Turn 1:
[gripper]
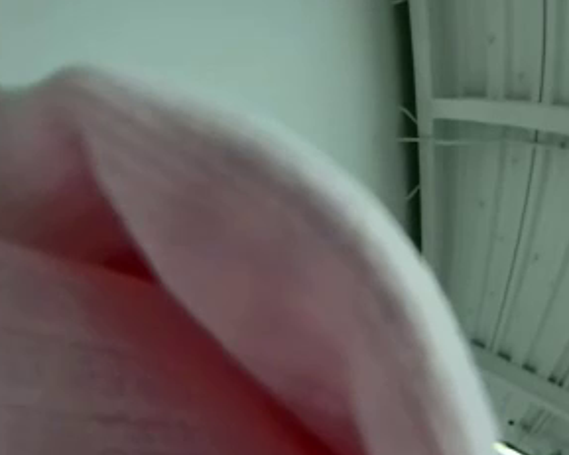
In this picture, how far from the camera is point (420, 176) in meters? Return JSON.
{"estimate_m": 1.76}
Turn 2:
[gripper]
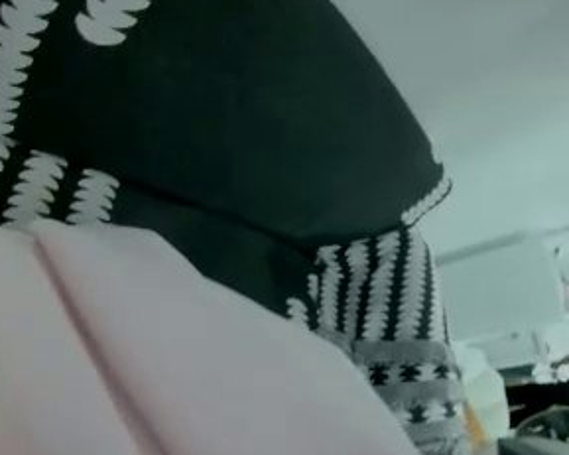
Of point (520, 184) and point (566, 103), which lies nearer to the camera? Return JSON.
{"estimate": "point (566, 103)"}
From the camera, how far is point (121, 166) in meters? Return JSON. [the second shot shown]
{"estimate_m": 0.40}
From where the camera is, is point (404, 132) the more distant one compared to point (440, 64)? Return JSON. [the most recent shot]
{"estimate": true}
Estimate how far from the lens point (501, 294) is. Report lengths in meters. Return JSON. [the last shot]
{"estimate_m": 0.78}
